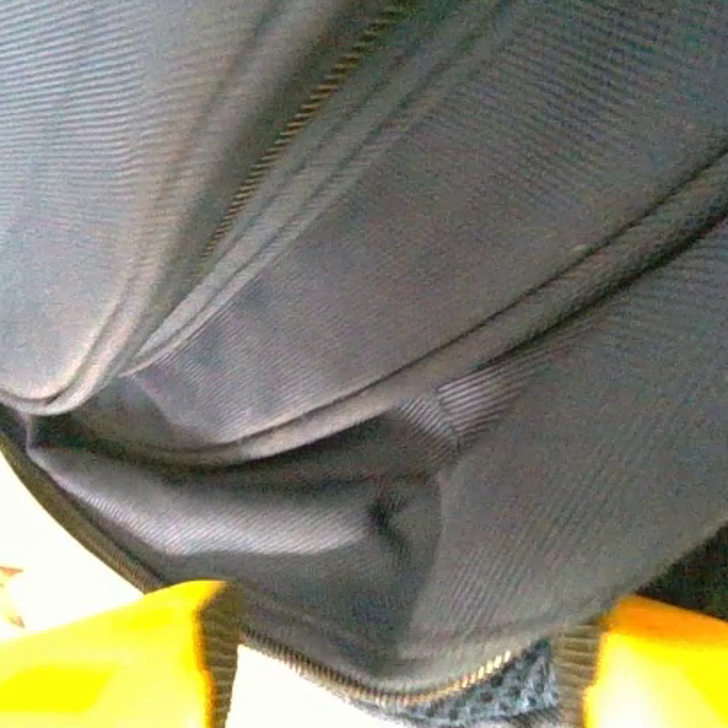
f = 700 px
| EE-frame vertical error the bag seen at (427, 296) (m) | up: 0.040 |
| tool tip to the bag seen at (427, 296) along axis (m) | 0.018 |
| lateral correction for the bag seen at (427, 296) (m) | right: 0.003 |
